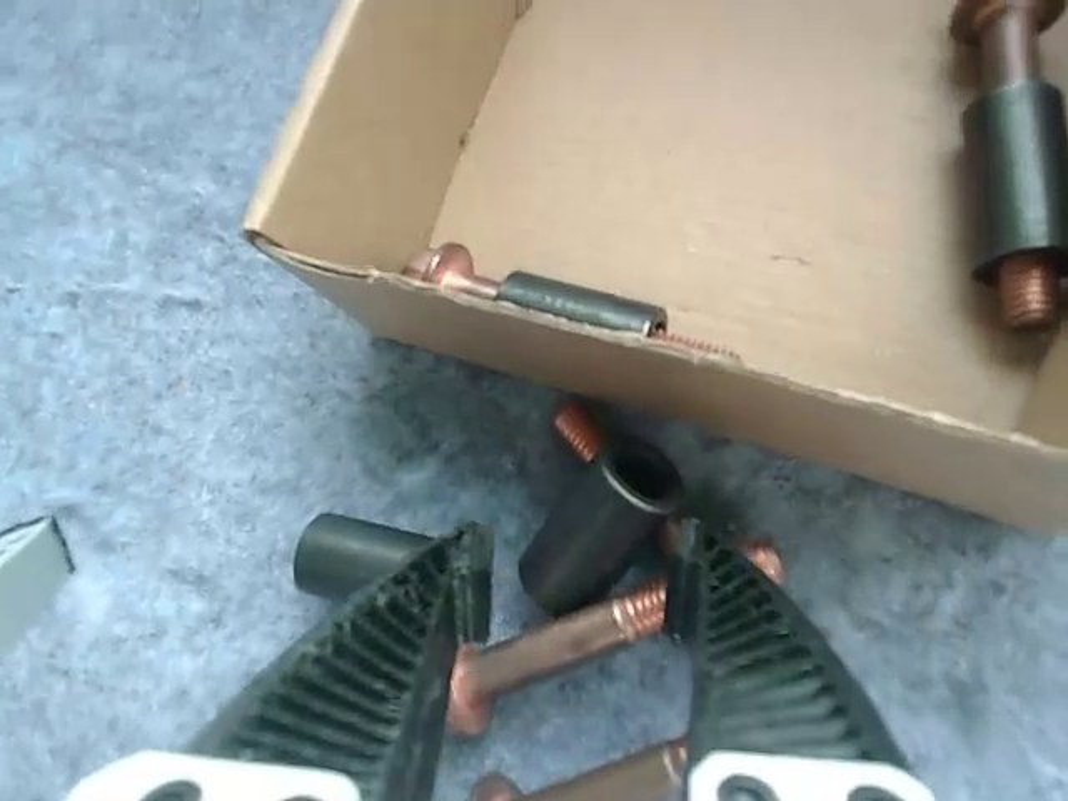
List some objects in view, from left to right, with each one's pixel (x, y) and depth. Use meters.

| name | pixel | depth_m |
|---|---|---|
| light gray block | [35, 563] | 0.135 |
| copper bolt | [451, 266] | 0.165 |
| copper bolt | [478, 678] | 0.142 |
| copper bolt | [576, 426] | 0.158 |
| cardboard box | [780, 177] | 0.166 |
| copper bolt | [1028, 284] | 0.135 |

